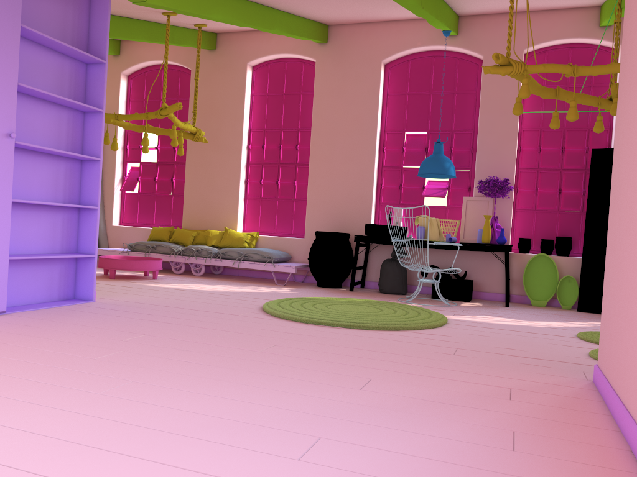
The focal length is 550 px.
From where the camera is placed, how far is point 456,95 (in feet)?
27.3

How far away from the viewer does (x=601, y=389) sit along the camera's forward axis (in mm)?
3143

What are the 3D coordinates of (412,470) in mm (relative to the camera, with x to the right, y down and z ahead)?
(336, 806, 1967)

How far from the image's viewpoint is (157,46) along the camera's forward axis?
9.88m

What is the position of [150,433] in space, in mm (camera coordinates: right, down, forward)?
(-656, 738, 2158)

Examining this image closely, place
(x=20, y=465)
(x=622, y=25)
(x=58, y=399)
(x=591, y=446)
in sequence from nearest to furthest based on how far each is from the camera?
(x=20, y=465), (x=591, y=446), (x=58, y=399), (x=622, y=25)

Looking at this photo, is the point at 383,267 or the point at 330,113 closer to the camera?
the point at 383,267

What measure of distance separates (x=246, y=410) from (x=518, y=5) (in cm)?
682

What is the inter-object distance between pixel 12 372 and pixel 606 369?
3210 mm

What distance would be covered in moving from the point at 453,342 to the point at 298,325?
4.32 feet

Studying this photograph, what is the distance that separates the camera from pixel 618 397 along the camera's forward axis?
2.71 meters

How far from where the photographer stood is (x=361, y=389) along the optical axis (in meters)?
2.95

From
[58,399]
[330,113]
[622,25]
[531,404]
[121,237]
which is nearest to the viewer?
[58,399]

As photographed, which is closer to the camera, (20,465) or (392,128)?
(20,465)

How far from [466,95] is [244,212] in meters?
4.07

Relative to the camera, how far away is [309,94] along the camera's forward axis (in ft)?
30.0

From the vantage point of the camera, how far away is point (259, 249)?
8435 millimetres

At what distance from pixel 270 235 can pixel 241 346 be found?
563cm

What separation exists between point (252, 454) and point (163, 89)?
6.04 meters

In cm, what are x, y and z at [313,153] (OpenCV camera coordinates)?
(-8, -147, 887)

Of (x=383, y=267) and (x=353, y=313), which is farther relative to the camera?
(x=383, y=267)

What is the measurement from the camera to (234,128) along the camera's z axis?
30.7 feet

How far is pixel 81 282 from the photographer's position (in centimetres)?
544
